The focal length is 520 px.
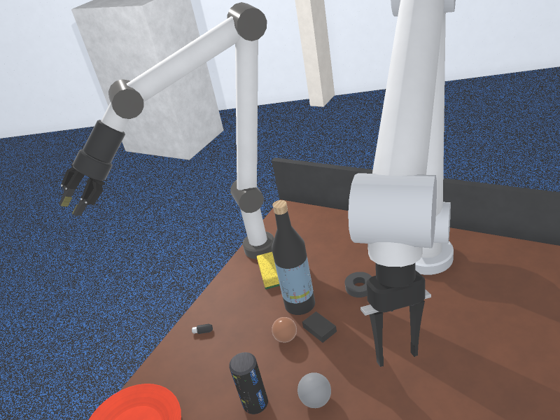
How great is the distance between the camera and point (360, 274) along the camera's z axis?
1289mm

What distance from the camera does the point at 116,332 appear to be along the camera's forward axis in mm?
2143

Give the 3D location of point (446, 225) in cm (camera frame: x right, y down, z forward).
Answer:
(38.5, 3.5, 119.5)

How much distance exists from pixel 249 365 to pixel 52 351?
57.80 inches

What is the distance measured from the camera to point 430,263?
125.8 centimetres

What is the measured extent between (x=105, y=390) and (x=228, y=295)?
890mm

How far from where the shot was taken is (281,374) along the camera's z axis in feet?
3.634

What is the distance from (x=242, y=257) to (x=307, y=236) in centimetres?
19.5

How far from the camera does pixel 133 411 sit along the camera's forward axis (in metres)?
1.090

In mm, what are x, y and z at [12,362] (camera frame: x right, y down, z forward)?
(-1092, 624, 2103)

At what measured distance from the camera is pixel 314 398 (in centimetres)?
99.1

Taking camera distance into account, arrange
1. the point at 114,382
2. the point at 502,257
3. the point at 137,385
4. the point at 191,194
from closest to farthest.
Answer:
the point at 137,385 → the point at 502,257 → the point at 114,382 → the point at 191,194

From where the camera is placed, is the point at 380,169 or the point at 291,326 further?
the point at 291,326

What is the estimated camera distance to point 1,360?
6.976 ft

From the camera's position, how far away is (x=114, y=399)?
110.8cm

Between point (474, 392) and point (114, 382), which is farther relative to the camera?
point (114, 382)

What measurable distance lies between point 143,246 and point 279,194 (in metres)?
1.190
